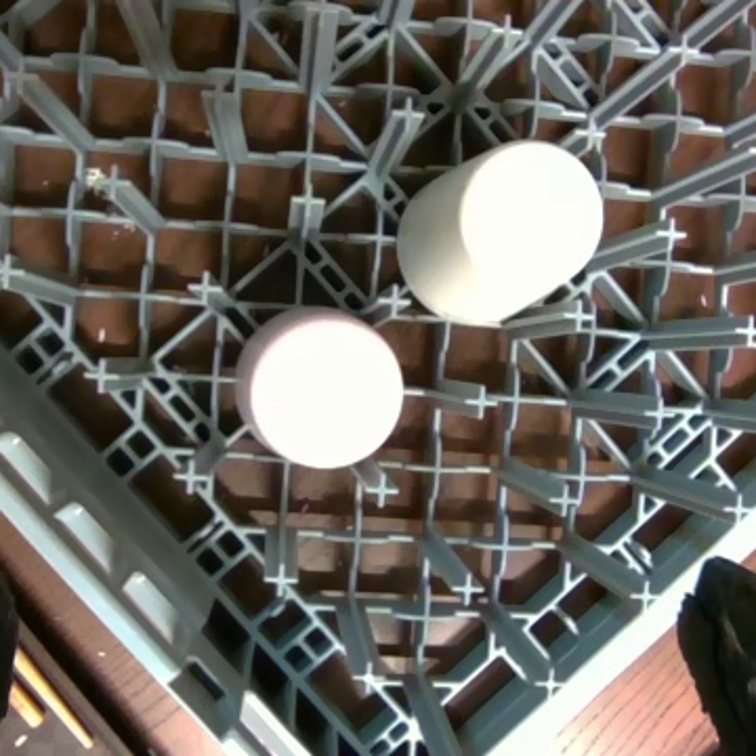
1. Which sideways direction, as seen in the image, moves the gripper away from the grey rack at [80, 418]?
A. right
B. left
A
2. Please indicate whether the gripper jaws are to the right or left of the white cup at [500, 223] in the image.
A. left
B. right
A
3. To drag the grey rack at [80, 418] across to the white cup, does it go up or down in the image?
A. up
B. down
A
